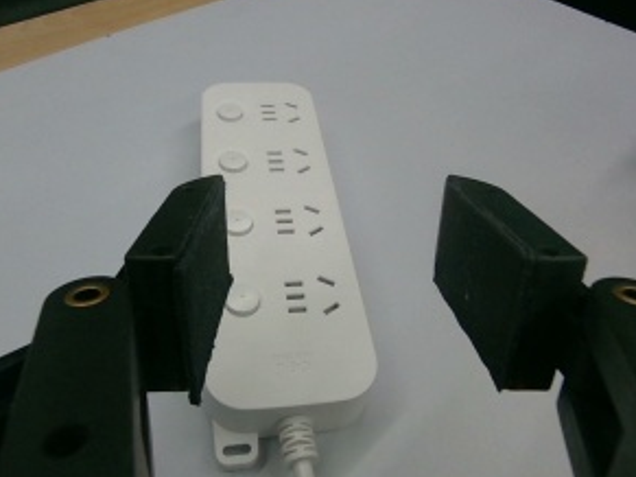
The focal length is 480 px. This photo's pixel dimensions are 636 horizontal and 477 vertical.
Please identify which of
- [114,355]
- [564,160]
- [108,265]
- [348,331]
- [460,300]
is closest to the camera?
[114,355]

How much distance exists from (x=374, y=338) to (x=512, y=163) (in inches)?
6.75

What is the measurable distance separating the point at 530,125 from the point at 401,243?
0.162 metres

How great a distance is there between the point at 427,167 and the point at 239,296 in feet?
0.555

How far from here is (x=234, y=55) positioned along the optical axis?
37.0 cm

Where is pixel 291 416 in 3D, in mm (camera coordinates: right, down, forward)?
(-10, 67, 178)

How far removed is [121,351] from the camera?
0.063 metres

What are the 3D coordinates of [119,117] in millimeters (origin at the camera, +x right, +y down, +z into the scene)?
(-132, -81, 309)

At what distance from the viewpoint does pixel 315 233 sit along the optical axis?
22.5 centimetres

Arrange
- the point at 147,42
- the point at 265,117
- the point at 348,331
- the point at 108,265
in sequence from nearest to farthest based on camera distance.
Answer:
the point at 348,331 → the point at 108,265 → the point at 265,117 → the point at 147,42

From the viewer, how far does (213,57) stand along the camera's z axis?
0.366 meters

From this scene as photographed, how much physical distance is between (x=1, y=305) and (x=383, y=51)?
332mm

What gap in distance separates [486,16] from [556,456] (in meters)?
0.402

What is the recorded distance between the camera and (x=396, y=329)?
0.763ft

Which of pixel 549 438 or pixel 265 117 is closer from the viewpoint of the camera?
pixel 549 438

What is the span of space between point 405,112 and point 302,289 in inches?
7.68

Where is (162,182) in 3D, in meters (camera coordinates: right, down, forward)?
(-0.092, -0.033, 0.277)

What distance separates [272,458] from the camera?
189mm

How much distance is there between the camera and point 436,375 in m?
0.220

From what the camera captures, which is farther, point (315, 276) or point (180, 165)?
point (180, 165)

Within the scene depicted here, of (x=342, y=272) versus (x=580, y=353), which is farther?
(x=342, y=272)

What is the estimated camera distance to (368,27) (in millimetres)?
421

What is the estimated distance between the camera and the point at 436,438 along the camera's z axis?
20.1 cm
